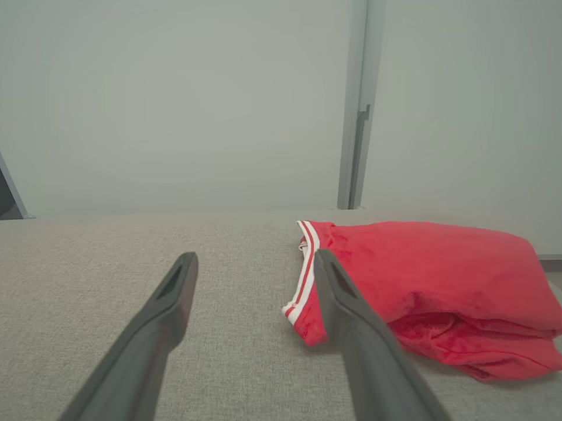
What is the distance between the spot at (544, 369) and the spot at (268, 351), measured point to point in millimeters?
203

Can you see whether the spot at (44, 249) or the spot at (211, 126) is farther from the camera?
spot at (211, 126)

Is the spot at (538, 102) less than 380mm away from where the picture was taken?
No.

